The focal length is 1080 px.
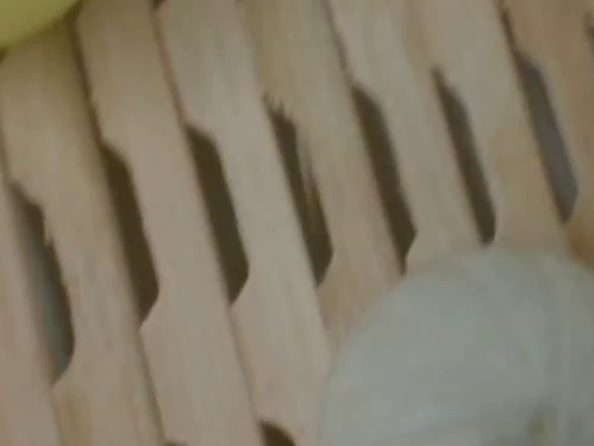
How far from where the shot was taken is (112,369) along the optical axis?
185 millimetres

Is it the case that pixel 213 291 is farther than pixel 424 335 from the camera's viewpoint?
Yes

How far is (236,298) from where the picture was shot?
0.188 metres

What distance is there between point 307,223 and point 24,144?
0.048 metres

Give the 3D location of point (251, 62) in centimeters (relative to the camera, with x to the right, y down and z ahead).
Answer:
(-0.8, -2.8, 19.7)

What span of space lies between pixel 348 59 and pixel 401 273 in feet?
0.132

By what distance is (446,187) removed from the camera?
0.191 metres

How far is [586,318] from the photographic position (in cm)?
16.0

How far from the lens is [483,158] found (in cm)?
19.2

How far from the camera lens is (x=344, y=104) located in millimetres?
195

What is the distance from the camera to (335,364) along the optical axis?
0.178 meters

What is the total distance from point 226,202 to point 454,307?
0.048m

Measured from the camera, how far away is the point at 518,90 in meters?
0.194

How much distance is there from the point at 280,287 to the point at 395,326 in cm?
2.6

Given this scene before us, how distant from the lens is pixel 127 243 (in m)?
0.192

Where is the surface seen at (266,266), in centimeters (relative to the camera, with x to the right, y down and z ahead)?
(-0.5, 0.7, 18.9)

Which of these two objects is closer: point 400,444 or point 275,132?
point 400,444

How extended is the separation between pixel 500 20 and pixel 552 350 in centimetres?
6.9

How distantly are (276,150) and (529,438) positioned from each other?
2.77 inches

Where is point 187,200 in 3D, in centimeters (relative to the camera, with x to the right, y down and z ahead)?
(-1.8, -0.4, 19.2)

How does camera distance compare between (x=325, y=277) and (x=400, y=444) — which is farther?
(x=325, y=277)
